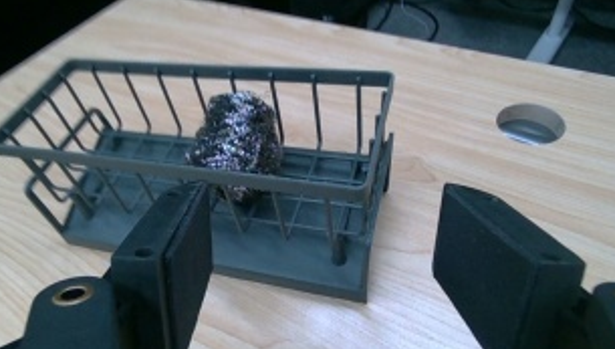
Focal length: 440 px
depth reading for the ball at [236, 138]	23.6 cm
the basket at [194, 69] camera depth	28.2 cm
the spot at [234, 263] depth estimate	28.2 cm
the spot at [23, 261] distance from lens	31.8 cm
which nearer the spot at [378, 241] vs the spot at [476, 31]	the spot at [378, 241]
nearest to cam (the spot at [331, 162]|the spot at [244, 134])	the spot at [244, 134]
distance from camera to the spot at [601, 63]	146.1 cm
